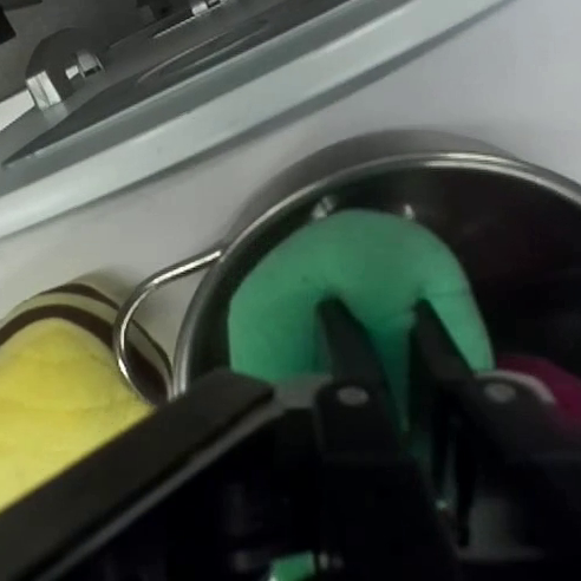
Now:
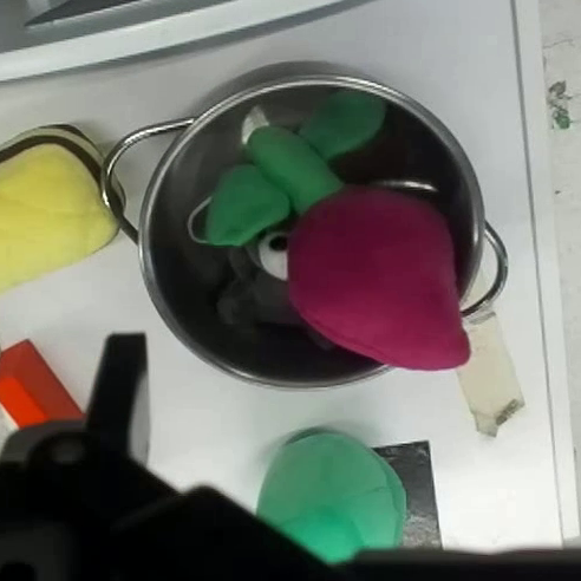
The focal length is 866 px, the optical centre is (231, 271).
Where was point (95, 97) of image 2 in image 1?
[111, 235]
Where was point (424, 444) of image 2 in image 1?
out of view
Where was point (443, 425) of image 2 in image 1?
out of view
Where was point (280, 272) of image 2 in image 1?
hidden
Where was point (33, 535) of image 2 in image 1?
on the gripper
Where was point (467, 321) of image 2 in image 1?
out of view
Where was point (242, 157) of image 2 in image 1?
hidden
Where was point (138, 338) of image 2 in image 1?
moved
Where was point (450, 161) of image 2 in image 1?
out of view
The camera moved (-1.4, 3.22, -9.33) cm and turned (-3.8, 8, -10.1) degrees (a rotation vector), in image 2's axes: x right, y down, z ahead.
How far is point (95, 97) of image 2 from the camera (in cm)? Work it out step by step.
In image 1: (111, 235)
Lens distortion: small
Corrected for the turn = (111, 235) rotated by (3.8, -8, 10.1) degrees = (-2, 143)
Parallax in x = -2 - 95 = -97 px
Pixels from centre = -2 - 231 = -233 px
Depth = (focal length * move right - pixels from centre * move ahead) / parallax = (866 * (-1.4) - (-233) * (-9.33)) / (-97) = (-1212.4 - 2173.89) / (-97) = -3386.29 / (-97) = 34.9 cm
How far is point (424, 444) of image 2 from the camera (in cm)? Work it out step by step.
In image 1: out of view, so can't triangulate
Estimated depth ~ 40.2 cm
